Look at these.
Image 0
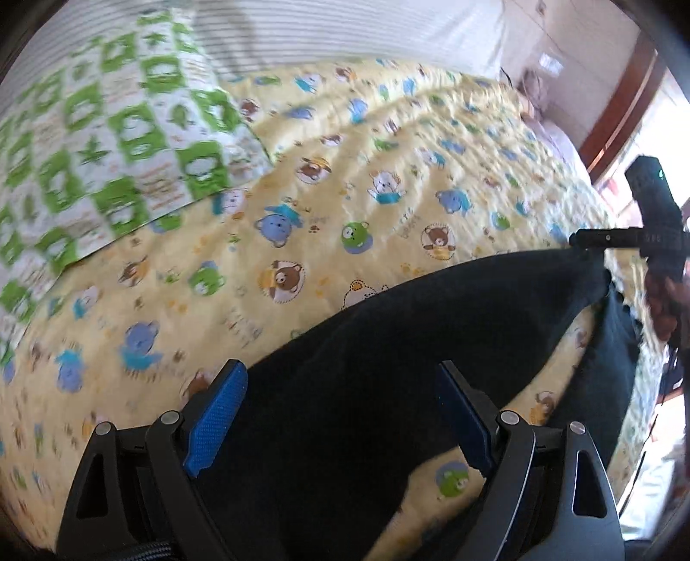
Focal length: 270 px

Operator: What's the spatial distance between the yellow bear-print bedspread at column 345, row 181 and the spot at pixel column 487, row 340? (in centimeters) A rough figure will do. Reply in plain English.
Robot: approx 16 cm
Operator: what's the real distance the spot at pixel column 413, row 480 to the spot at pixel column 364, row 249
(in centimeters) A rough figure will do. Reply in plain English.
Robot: Approximately 16 cm.
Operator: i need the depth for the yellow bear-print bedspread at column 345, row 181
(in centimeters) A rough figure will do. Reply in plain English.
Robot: 20 cm.
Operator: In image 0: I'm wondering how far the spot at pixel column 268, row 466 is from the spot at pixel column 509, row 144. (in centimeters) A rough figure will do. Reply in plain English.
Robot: About 47 cm.
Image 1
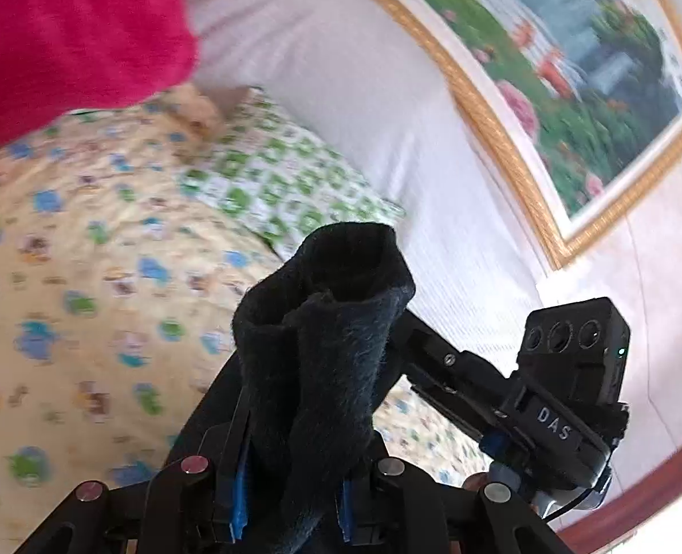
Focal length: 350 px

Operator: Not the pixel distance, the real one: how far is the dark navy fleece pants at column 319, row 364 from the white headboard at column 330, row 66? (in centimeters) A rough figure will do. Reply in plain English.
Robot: Best guess: 58 cm.
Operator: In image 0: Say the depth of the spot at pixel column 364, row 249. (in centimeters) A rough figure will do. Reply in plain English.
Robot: The spot at pixel column 364, row 249 sits about 19 cm away.
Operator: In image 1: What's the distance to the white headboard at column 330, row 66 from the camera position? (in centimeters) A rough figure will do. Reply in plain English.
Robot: I'd say 51 cm.
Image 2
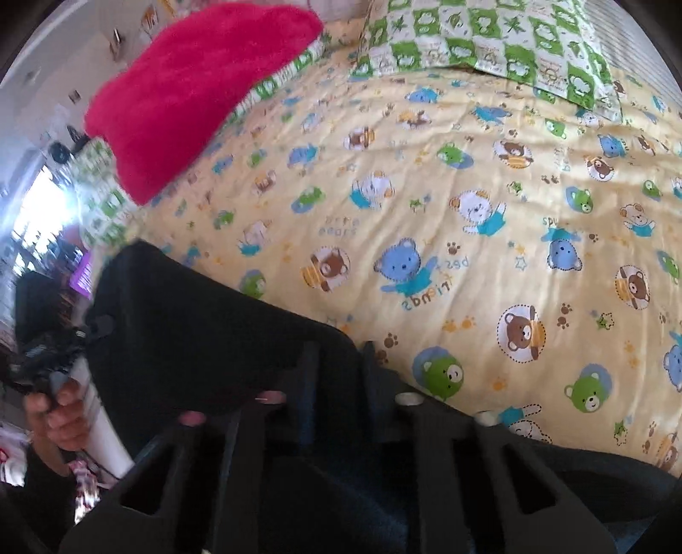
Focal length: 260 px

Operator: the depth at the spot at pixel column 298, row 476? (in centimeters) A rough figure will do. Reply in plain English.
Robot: About 9 cm from the camera.
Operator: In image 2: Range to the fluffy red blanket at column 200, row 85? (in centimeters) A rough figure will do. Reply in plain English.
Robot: I'd say 25 cm.
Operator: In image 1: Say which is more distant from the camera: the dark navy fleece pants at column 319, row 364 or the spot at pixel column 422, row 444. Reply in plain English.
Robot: It's the spot at pixel column 422, row 444.
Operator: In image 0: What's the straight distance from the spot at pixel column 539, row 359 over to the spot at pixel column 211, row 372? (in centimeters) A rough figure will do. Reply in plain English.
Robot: About 21 cm, straight-line.
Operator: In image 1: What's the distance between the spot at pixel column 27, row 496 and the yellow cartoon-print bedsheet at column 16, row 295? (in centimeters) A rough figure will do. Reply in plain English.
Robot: 14 cm or so.
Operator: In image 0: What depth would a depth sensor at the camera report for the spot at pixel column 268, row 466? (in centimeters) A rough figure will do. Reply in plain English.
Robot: About 11 cm.
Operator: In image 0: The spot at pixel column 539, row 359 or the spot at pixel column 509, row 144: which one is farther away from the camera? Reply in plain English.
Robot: Looks like the spot at pixel column 509, row 144.
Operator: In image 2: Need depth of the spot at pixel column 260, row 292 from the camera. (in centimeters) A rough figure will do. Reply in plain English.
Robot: The depth is 17 cm.
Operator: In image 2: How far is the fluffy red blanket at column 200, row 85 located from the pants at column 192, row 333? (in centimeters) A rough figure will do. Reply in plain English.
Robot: Roughly 34 cm.
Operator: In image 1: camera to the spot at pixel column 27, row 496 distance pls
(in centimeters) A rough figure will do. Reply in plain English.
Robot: 10 cm, roughly.
